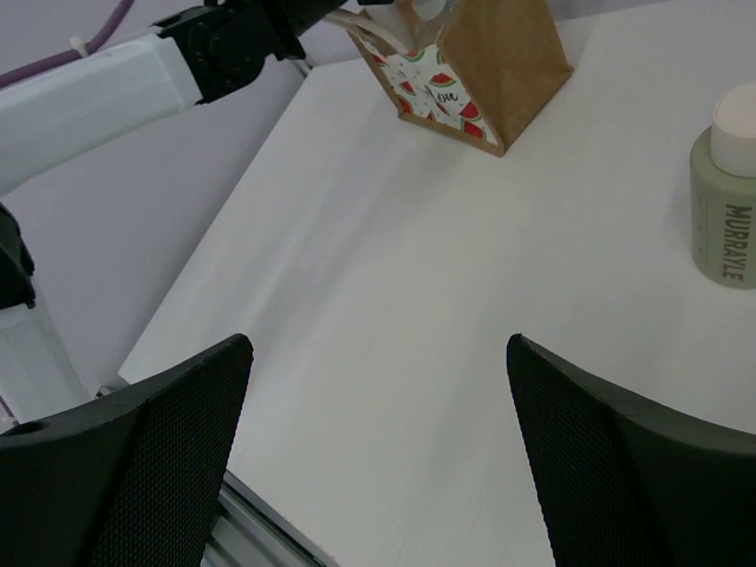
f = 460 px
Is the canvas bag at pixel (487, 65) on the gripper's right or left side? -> right
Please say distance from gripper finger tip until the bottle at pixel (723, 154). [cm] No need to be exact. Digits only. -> 25
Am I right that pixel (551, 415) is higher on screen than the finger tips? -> no
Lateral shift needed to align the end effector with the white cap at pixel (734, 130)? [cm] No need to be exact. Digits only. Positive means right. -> 20
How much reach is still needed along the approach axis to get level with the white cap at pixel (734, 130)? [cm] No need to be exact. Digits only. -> 15
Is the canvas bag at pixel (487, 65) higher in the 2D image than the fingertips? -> yes
